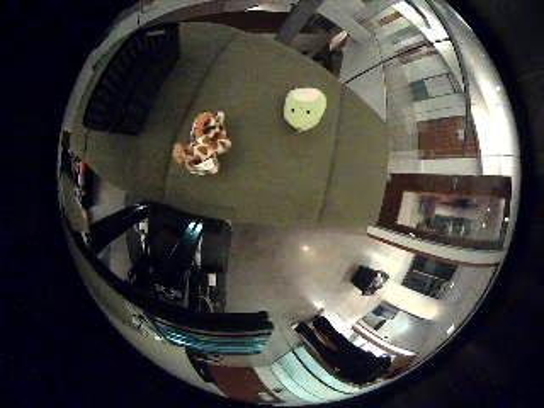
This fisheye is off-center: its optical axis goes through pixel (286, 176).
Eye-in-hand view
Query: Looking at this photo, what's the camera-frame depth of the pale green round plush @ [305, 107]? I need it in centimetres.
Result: 32.1 cm
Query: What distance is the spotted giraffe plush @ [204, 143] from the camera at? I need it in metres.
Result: 0.252 m
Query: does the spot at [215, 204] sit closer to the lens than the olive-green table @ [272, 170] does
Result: Yes
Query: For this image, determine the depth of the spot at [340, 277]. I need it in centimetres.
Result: 125.6 cm
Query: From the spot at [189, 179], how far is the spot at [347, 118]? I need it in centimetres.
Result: 69.8 cm
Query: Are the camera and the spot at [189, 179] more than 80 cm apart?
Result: No
